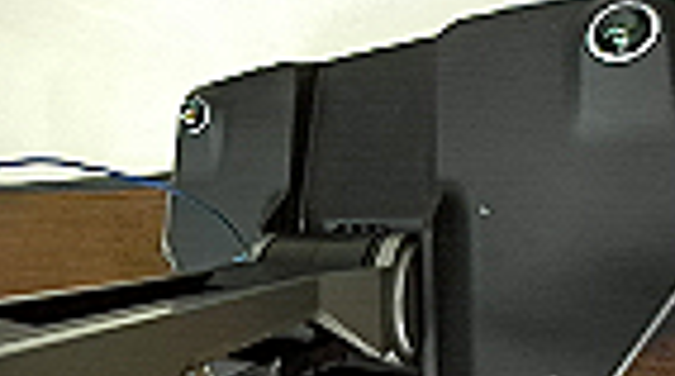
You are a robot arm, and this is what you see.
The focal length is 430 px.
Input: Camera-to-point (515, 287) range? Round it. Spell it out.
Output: forty centimetres
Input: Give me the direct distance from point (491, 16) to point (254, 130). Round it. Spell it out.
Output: thirty-three centimetres
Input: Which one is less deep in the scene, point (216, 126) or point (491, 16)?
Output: point (491, 16)
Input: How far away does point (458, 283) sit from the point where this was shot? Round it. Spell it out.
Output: forty-two centimetres
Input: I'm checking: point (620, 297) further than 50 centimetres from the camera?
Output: no
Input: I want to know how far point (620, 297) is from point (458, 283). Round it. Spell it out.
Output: fourteen centimetres
